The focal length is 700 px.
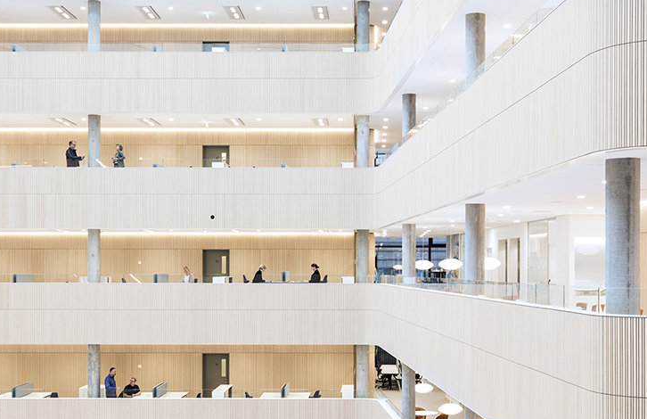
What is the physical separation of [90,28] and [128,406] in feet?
37.4

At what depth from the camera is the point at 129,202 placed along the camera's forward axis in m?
21.5

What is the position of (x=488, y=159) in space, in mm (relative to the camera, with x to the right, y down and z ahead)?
(2570, -782, 10840)

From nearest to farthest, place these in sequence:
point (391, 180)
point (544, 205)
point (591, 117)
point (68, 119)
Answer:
point (591, 117), point (544, 205), point (391, 180), point (68, 119)

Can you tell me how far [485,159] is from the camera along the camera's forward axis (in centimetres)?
1101

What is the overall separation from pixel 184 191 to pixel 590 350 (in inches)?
627

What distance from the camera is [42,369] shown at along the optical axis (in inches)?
944

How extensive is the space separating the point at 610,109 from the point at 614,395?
9.80 ft

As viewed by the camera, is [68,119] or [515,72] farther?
[68,119]

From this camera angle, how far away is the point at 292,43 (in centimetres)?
2401

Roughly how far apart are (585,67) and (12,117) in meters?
19.3

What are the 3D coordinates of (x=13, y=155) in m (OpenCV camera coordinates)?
(-10.37, -1.79, 24.36)

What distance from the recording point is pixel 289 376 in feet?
77.6

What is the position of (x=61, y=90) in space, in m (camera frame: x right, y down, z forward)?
(-7.88, -3.56, 21.88)

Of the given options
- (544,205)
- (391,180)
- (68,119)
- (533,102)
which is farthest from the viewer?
(68,119)

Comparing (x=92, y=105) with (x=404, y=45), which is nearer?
(x=404, y=45)

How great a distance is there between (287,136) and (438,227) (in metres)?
6.02

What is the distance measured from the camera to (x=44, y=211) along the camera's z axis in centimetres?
2155

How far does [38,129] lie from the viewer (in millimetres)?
24514

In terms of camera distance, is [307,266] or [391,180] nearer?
[391,180]

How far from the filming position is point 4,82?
72.0ft

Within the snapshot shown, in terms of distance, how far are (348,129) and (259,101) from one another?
3715 millimetres

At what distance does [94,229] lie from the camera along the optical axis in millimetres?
21489
